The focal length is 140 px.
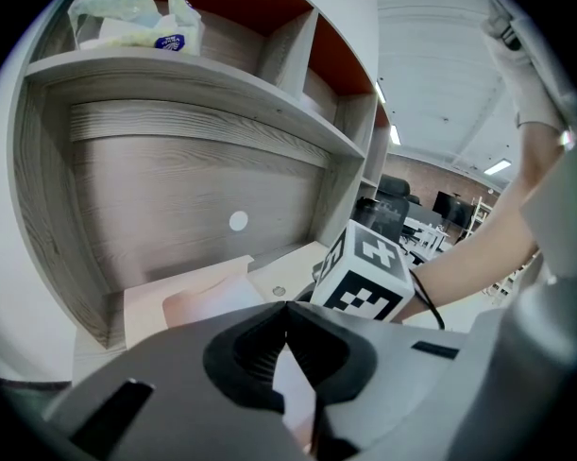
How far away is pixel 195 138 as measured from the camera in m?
0.19

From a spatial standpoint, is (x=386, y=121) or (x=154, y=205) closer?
(x=154, y=205)

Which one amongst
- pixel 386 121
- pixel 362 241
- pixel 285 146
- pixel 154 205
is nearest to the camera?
pixel 362 241

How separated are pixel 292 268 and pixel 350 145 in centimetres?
34.2

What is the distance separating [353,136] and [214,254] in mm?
519

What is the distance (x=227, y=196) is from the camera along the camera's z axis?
0.28 metres

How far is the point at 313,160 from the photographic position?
0.40 meters

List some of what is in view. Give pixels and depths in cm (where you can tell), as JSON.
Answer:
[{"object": "crumpled plastic bag", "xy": [135, 25]}, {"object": "folder", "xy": [182, 294], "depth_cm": 17.4}]

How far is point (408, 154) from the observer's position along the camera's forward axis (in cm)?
341.5

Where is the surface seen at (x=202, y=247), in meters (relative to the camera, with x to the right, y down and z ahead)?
(-0.191, 0.039, 0.286)

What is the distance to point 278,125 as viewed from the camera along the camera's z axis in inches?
9.78

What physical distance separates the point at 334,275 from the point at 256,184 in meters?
0.29

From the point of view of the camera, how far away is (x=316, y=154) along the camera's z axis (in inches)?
15.55

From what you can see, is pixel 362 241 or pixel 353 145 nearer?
pixel 362 241

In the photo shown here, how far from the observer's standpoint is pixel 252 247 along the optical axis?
0.39 metres

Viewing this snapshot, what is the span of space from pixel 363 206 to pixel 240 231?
0.45 meters

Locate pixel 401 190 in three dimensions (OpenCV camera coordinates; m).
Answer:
(0.916, -0.327, 0.958)

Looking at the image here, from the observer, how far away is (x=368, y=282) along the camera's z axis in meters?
0.09
